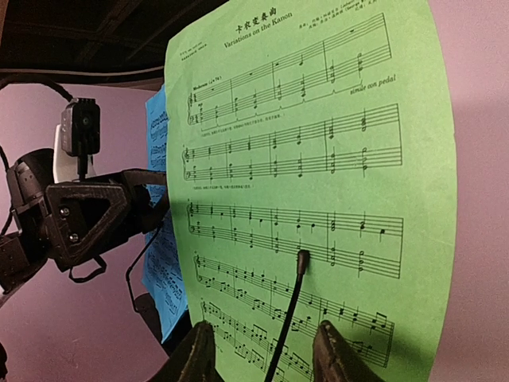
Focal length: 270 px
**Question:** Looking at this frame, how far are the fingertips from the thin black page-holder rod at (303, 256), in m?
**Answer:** 0.047m

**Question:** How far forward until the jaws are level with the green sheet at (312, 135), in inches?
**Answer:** 2.5in

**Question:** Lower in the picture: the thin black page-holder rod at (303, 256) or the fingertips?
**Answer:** the fingertips

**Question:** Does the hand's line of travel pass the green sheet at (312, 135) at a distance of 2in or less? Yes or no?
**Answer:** no

